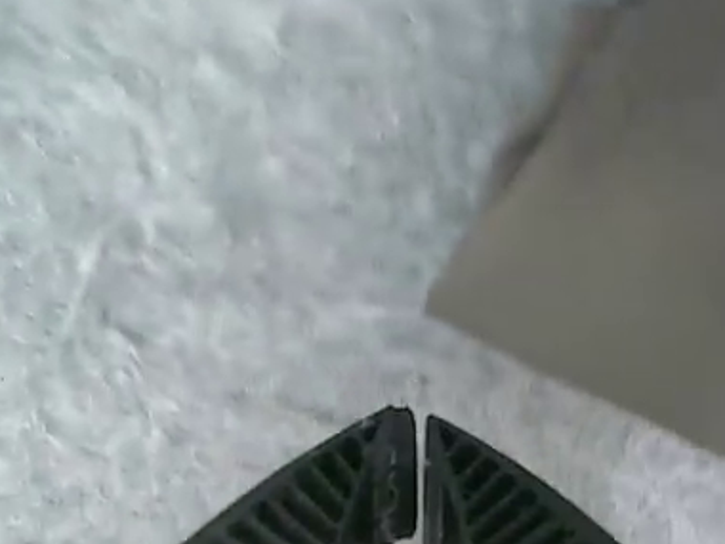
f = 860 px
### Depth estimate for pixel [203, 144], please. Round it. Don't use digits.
eight inches

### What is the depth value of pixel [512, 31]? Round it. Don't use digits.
seven inches

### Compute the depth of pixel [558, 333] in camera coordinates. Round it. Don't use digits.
eight inches

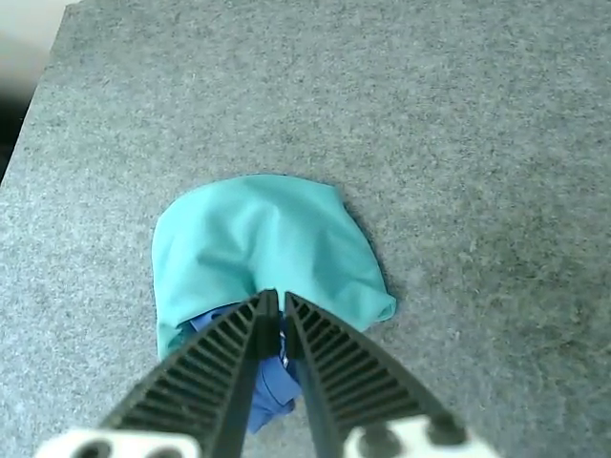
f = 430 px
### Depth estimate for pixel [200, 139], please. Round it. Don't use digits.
sixteen inches

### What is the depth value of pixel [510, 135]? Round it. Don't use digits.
fourteen inches

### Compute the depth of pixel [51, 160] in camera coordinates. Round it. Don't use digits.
eighteen inches

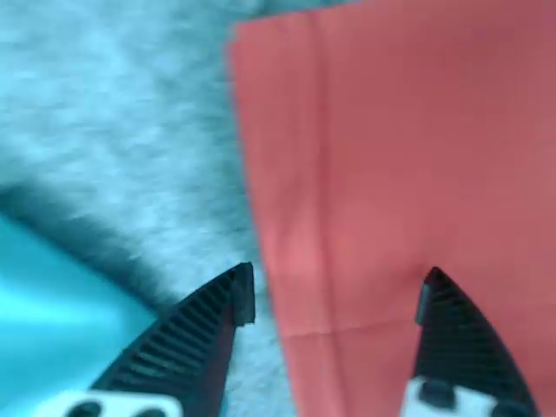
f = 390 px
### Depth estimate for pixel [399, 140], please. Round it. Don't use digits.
four inches

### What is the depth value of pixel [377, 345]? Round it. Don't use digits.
five inches

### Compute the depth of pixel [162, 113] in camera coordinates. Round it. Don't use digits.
four inches

